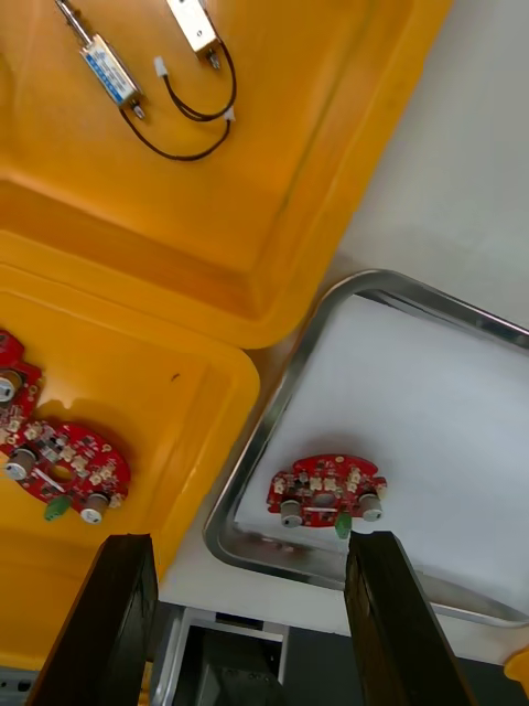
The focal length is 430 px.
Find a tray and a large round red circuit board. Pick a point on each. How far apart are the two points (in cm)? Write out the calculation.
Tray: at (445, 405), depth: about 32.5 cm
Large round red circuit board: at (319, 491), depth: about 33.6 cm
Offset across the image: about 11.6 cm
Depth offset = 33.6 - 32.5 = 1.1 cm
Distance = sqrt(offset across the image^2 + depth offset^2) = sqrt(11.6^2 + 1.1^2) = 11.7 cm
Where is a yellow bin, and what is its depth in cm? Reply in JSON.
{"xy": [137, 298], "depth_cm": 20.8}
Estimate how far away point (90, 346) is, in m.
0.287
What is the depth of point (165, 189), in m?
0.249
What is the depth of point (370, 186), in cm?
26.0
